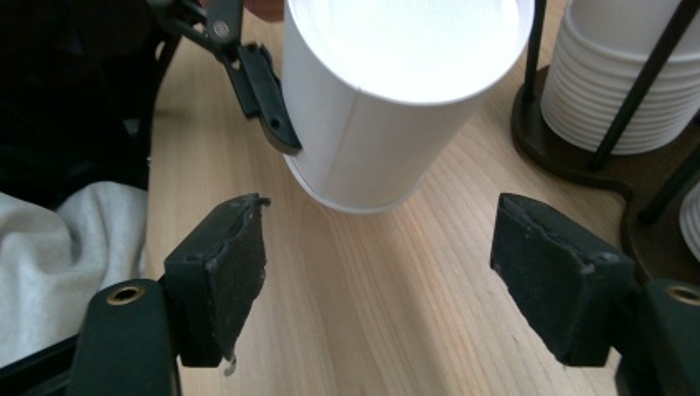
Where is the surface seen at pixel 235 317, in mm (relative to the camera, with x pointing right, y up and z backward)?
(-24, -25, -76)

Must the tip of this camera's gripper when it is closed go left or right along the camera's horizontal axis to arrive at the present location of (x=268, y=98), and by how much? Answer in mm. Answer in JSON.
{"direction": "left", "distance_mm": 37}

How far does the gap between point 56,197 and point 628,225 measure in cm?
42.0

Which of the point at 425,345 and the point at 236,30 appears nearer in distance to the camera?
the point at 236,30

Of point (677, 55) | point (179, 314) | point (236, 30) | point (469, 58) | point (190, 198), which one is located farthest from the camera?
point (190, 198)

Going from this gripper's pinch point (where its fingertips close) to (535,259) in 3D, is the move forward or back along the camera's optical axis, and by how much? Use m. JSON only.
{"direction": "back", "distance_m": 0.033}

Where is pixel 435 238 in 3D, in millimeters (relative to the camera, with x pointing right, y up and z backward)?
(51, -24, -214)

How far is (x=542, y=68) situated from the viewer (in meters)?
0.25

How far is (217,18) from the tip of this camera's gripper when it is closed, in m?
0.09

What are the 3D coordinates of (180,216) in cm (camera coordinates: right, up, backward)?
(-12.8, -1.5, -27.1)

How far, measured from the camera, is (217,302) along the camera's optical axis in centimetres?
6.7

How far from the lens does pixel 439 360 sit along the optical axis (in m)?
0.18

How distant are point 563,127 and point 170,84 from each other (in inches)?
14.21

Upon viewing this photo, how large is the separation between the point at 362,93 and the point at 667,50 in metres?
0.13

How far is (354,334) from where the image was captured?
195 millimetres

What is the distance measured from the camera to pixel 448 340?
0.598 ft

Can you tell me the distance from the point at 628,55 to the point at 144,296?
0.20 meters

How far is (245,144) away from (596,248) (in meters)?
0.27

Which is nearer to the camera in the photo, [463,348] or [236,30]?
[236,30]

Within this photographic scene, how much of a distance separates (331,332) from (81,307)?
0.15 metres

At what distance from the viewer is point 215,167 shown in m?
0.29

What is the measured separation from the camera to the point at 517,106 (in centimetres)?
23.9

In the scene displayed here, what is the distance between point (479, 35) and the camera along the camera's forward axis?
0.09 metres

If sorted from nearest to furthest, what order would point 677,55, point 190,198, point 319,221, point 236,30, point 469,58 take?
point 469,58
point 236,30
point 677,55
point 319,221
point 190,198

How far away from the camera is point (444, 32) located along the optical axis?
0.297 feet

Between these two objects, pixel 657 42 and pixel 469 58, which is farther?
pixel 657 42

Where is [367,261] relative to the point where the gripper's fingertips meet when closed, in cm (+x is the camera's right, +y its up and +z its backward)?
(0.2, -3.2, -10.4)
